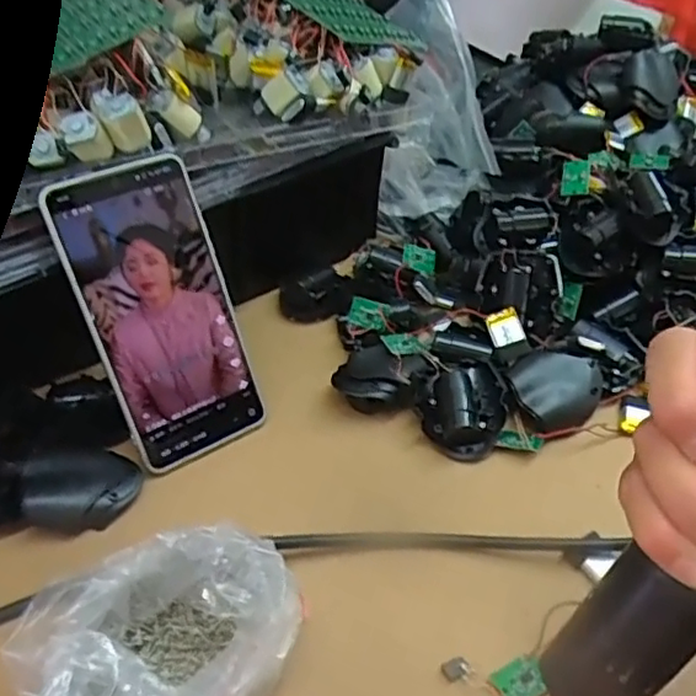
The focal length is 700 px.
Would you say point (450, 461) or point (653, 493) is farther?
point (450, 461)

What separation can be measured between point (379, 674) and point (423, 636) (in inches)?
1.13

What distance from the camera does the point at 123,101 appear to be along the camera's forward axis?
1.188ft

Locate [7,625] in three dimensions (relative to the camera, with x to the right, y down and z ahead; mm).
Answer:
(-159, 130, 326)

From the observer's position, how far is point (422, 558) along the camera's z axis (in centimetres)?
35.5

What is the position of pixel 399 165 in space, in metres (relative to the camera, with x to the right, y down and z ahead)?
(0.042, -0.150, 0.572)

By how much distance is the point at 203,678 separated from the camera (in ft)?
0.91

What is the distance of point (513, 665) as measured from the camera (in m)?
0.32

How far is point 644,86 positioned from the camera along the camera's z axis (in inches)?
23.67

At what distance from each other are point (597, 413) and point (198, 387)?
0.25 m

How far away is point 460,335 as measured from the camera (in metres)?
0.46

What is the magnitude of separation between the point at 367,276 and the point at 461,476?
0.18 meters

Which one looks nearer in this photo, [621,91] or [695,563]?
[695,563]

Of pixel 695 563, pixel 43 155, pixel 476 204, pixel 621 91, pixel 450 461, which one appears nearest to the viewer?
pixel 695 563

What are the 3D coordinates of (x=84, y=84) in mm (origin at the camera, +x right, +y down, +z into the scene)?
(-139, -139, 367)

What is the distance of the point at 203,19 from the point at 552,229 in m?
0.28

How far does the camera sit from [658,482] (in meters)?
0.21

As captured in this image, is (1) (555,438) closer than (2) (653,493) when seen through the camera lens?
No

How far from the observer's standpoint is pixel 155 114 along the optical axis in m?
0.38

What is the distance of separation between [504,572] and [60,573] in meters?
0.23

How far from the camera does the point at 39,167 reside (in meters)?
0.36

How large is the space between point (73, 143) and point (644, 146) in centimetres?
47.9

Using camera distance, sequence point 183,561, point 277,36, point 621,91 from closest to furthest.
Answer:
point 183,561
point 277,36
point 621,91
